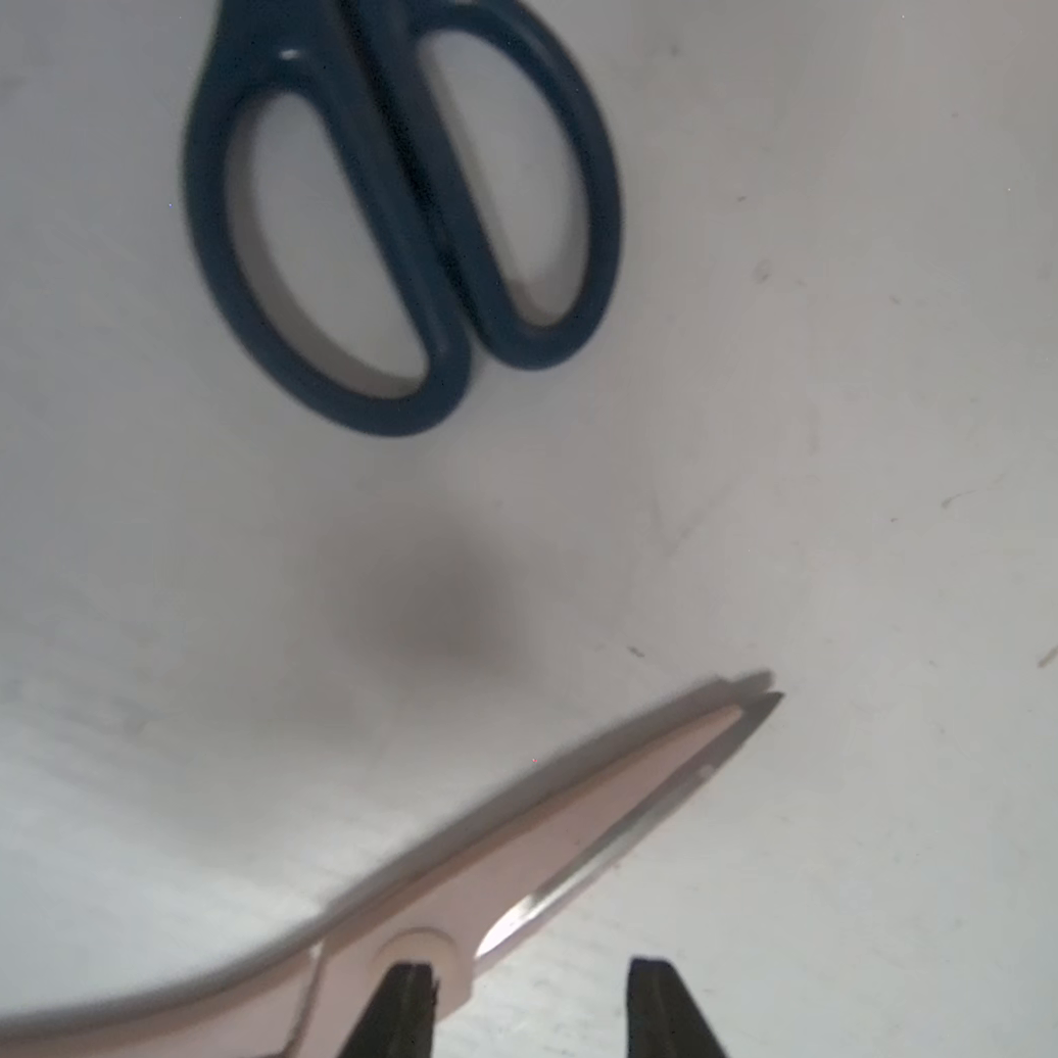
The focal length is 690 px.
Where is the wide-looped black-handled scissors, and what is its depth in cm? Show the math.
Pixel: (331, 53)
Endpoints: (188, 218), (621, 218)
Apparent size = 621 − 188 = 433 px
Actual size ≈ 6.8 cm
Distance = focal length × actual size / apparent size = 690 × 6.8 / 433 = 10.8 cm
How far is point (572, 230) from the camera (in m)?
0.123
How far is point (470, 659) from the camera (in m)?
0.130
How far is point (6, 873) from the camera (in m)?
0.113
